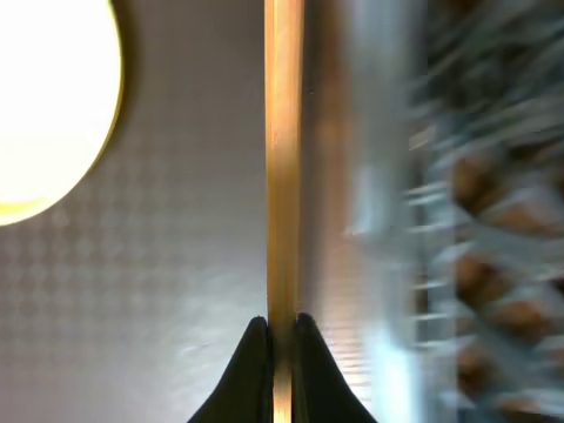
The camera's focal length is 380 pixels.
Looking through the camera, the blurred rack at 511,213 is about 8.7 inches away.
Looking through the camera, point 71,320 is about 10.0 inches away.
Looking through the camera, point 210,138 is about 9.4 inches away.
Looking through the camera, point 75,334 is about 10.1 inches away.
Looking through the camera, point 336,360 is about 9.4 inches away.
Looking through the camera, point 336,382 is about 2.5 inches away.
